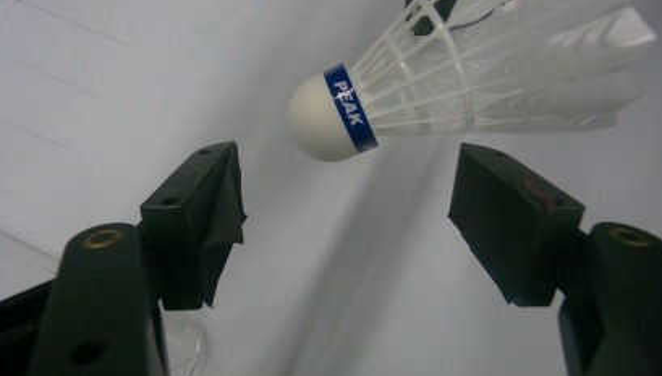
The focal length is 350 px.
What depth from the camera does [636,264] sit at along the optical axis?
6.4 cm

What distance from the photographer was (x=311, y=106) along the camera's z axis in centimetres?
9.2

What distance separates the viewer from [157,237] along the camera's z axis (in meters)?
0.073

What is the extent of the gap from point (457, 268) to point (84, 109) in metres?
0.197

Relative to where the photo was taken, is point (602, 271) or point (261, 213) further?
point (261, 213)

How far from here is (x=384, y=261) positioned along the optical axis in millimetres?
159

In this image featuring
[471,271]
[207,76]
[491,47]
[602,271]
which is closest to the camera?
[602,271]

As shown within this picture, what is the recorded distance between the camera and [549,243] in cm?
7.5

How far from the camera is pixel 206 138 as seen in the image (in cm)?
17.2

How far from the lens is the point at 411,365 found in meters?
0.151

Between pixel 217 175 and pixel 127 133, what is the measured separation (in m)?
0.112

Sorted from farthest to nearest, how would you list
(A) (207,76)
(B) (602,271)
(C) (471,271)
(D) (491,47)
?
(A) (207,76), (C) (471,271), (D) (491,47), (B) (602,271)

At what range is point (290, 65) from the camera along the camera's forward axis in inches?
6.98

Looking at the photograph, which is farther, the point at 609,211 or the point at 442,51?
the point at 609,211

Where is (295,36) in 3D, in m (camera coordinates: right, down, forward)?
(-0.018, -0.077, 0.180)

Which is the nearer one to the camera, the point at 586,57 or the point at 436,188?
the point at 586,57

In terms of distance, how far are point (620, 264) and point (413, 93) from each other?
5.7 centimetres

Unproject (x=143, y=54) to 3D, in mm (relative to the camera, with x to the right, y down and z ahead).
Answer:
(-97, -69, 180)

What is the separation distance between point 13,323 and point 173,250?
0.094 ft

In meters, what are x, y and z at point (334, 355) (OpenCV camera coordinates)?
(0.001, 0.073, 0.152)

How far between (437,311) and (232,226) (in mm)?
106

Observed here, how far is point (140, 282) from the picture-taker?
0.200 ft

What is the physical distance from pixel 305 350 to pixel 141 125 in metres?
0.133
